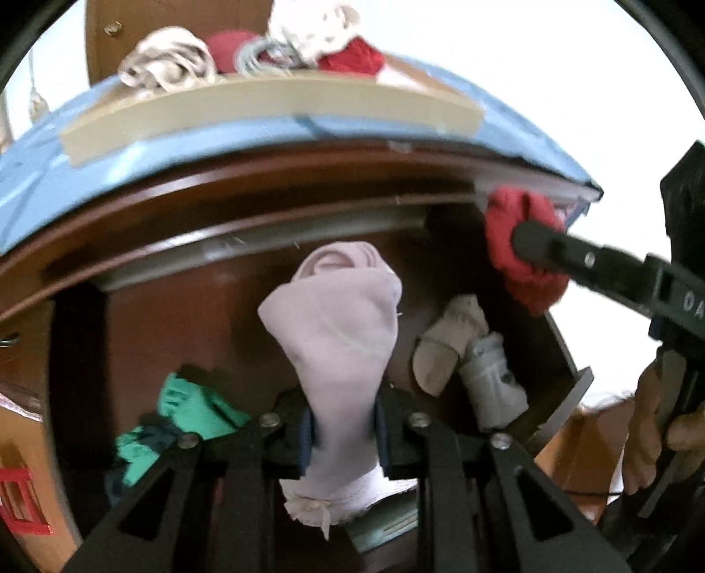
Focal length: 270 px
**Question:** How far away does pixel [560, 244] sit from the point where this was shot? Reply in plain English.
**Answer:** 0.075 m from the camera.

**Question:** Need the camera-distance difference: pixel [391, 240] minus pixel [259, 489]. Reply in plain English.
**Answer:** by 0.298 m

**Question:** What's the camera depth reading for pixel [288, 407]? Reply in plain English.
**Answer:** I'd say 0.089 m.

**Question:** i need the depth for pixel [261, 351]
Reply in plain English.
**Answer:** Pixel [261, 351] sits about 0.242 m away.

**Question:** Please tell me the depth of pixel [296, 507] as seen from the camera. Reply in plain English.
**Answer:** It's about 0.102 m away.

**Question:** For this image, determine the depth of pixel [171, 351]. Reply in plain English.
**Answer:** Estimated at 0.220 m.

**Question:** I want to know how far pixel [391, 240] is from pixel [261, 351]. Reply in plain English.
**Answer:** Best guess: 0.216 m.

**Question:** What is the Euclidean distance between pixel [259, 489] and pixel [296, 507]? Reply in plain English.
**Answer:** Around 0.076 m.

